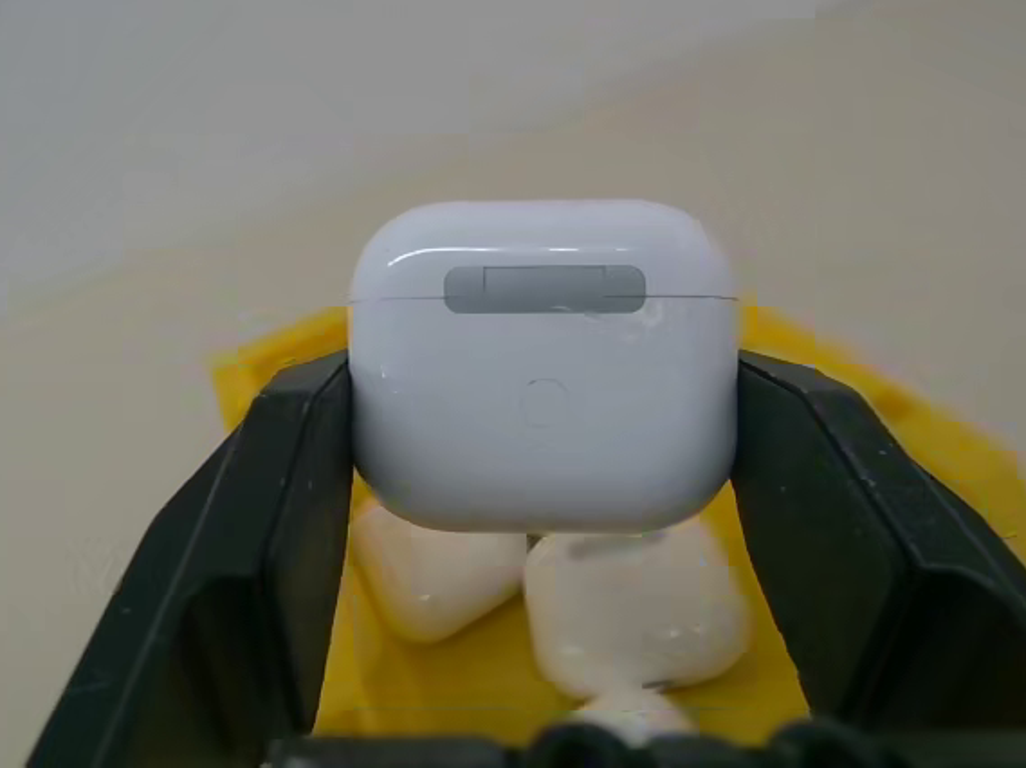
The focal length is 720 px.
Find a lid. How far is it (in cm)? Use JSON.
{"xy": [606, 255], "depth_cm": 8.6}
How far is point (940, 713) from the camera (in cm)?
6.1
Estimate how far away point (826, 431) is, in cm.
7.0
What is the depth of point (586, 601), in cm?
16.3
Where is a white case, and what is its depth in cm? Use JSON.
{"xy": [543, 348], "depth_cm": 8.6}
